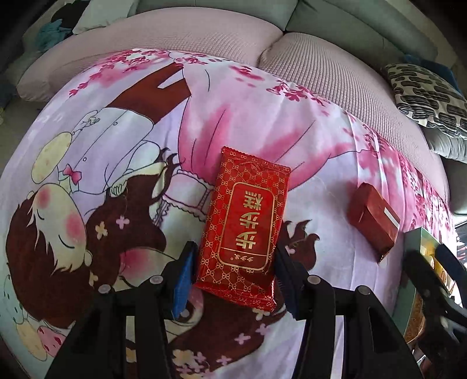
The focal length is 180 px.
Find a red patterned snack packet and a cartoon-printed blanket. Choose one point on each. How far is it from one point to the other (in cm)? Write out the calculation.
Red patterned snack packet: at (247, 207), depth ≈ 12.1 cm
Cartoon-printed blanket: at (106, 187), depth ≈ 11.6 cm
Offset in the image plane ≈ 11.1 cm
Depth offset = 12.1 − 11.6 = 0.5 cm
Total distance = √(offset in the image plane² + depth offset²) = √(11.1² + 0.5²) = 11.1 cm
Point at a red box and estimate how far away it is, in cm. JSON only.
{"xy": [370, 213], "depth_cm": 12.5}
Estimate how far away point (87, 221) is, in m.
0.11
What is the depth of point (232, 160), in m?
0.14
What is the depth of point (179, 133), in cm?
14.0
